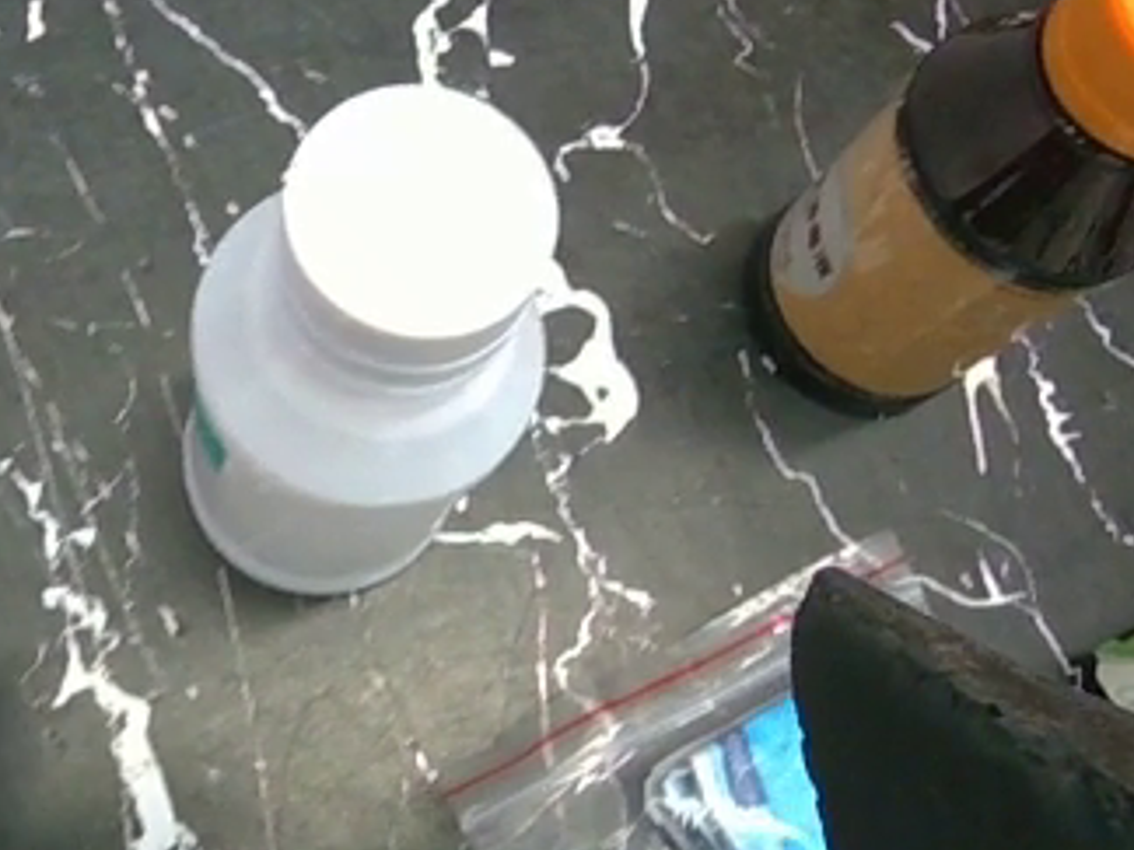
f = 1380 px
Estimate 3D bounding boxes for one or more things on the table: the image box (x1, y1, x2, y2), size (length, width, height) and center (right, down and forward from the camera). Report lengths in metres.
white pill bottle: [186, 84, 560, 595]; [0.040, 0.038, 0.099]; [-0.030, -0.001, 0.184] m

